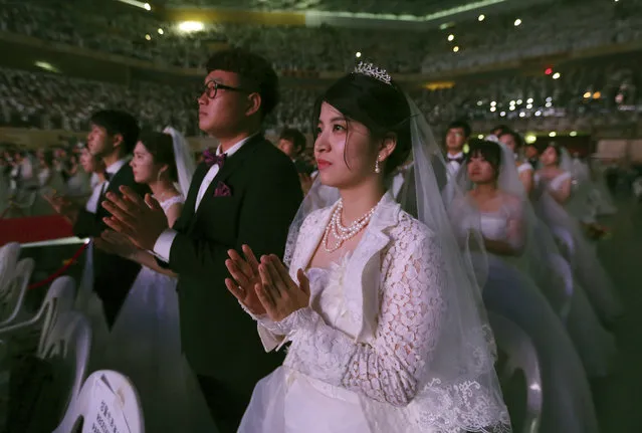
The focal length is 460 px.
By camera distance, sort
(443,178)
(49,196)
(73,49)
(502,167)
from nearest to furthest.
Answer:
(443,178) < (49,196) < (502,167) < (73,49)

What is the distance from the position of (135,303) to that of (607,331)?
246cm

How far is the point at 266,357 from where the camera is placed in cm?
116

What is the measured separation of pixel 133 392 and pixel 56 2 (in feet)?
8.12

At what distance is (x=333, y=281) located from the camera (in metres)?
0.75

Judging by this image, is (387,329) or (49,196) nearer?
(387,329)

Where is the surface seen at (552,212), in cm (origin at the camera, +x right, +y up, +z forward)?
(144, 2, 289)

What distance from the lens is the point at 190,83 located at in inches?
97.8

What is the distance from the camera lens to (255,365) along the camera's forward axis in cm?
115

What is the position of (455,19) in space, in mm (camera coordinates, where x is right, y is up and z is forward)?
(703, 1028, 2424)

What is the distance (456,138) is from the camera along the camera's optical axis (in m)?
2.40

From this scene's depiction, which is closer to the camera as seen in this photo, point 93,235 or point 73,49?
point 93,235

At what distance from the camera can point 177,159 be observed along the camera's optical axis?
167 cm

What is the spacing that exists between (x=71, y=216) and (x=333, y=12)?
166cm

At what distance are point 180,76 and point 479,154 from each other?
1.58 m

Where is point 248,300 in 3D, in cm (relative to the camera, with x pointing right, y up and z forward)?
(-11, -12, 68)

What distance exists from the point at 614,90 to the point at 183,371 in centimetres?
232

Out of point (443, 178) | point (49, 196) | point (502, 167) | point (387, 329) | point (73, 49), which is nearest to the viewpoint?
point (387, 329)

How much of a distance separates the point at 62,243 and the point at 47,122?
0.79 meters

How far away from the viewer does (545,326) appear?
190 centimetres

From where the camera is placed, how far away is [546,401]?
1.71 m

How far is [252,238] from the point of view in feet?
3.43

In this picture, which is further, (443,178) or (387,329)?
(443,178)
